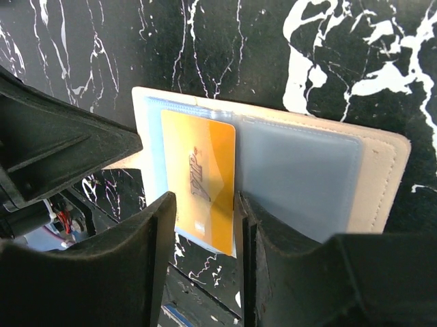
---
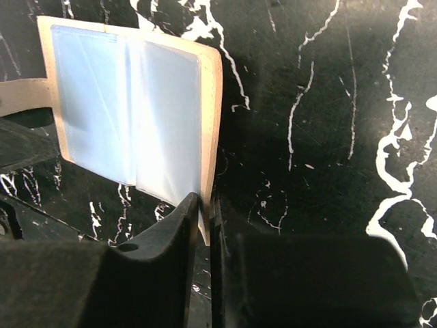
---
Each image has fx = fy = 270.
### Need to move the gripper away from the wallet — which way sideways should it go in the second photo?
Right.

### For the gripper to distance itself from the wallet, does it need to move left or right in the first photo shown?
Left.

